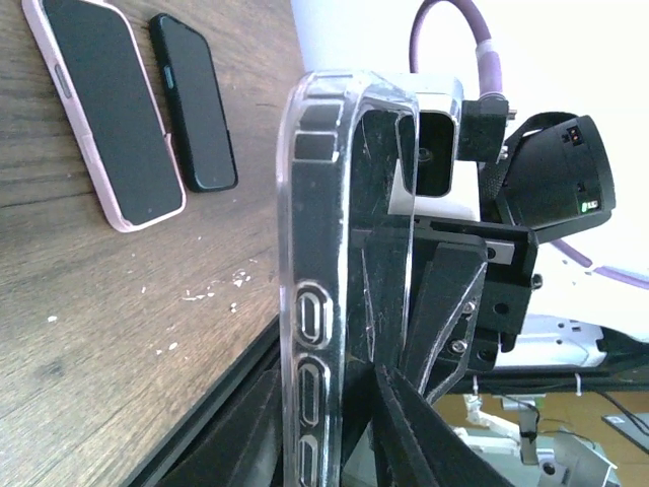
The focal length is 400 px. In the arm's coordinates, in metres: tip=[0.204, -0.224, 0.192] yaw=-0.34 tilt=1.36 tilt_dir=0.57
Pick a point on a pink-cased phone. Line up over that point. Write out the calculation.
Pink-cased phone: at (86, 147)
Going straight down, the gripper lands at: (331, 391)
Gap right in the picture ≈ 0.035 m (as if seen from straight overhead; perspective puts the point's pixel left of the landing spot)
Gap up in the picture ≈ 0.152 m
Picture right, in the arm's axes = (cos(yaw), sin(yaw)) = (cos(-0.34), sin(-0.34)) = (0.943, -0.333)
Picture up, in the arm's axes = (-sin(yaw), cos(yaw)) = (0.333, 0.943)
Move = gap right × picture right + gap up × picture up = 0.035 × (0.943, -0.333) + 0.152 × (0.333, 0.943) = (0.084, 0.132) m
Goal = tip + move = (0.204, -0.224) + (0.084, 0.132) = (0.288, -0.092) m
Length of the move = √(0.084² + 0.132²) = 0.156 m
Already lined up (within 0.02 m)? 0.156 ≥ 0.02, so no
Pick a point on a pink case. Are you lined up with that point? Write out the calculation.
Pink case: at (37, 17)
Going straight down, the gripper lands at: (331, 391)
Gap right in the picture ≈ -0.014 m
Gap up in the picture ≈ 0.207 m
Picture right, in the arm's axes = (cos(yaw), sin(yaw)) = (cos(-0.34), sin(-0.34)) = (0.943, -0.333)
Picture up, in the arm's axes = (-sin(yaw), cos(yaw)) = (0.333, 0.943)
Move = gap right × picture right + gap up × picture up = -0.014 × (0.943, -0.333) + 0.207 × (0.333, 0.943) = (0.056, 0.200) m
Goal = tip + move = (0.204, -0.224) + (0.056, 0.200) = (0.260, -0.024) m
Length of the move = √(0.056² + 0.200²) = 0.208 m
Lined up (within 0.02 m)? 0.208 ≥ 0.02, so no
